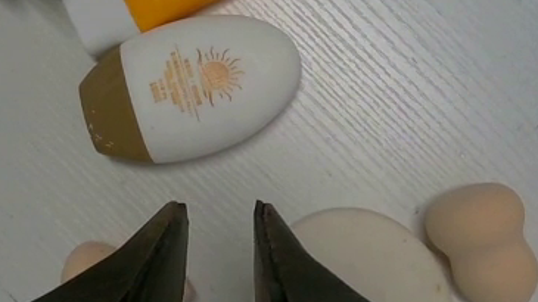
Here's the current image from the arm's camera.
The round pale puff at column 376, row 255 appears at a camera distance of 0.259 metres.
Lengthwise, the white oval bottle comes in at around 0.099 metres.
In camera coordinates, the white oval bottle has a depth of 0.250 metres.
